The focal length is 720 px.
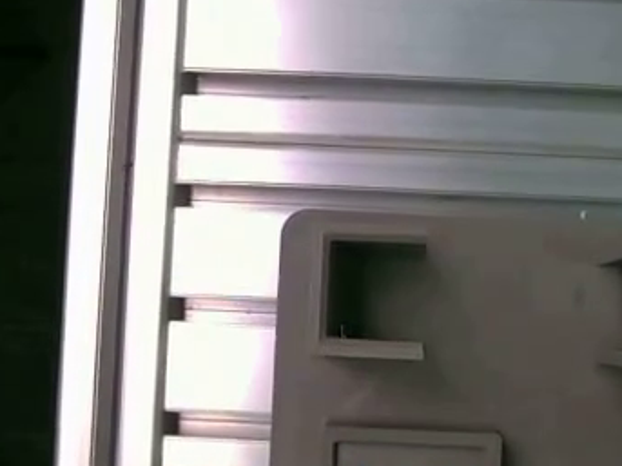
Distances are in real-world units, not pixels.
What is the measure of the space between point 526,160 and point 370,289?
0.236ft

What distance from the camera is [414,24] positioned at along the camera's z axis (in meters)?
0.26

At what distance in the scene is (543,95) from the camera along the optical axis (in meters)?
0.25

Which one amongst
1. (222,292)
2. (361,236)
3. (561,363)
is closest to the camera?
(361,236)

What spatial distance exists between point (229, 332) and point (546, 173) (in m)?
0.12

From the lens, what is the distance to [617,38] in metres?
0.25

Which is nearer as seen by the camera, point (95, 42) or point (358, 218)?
point (358, 218)

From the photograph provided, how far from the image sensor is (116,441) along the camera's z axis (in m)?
0.25

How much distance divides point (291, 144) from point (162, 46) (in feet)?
0.19

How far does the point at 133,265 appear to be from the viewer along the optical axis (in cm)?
25.8

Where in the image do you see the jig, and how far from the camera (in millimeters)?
(548, 392), 232 millimeters

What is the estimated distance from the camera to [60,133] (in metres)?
1.19

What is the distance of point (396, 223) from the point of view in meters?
0.24

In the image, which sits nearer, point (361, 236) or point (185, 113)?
point (361, 236)

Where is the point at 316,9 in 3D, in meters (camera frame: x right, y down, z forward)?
(0.002, -0.079, 0.263)

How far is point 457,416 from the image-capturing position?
23.4cm

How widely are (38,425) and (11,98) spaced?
0.52 meters

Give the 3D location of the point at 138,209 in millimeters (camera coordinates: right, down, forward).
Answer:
(-60, -8, 260)
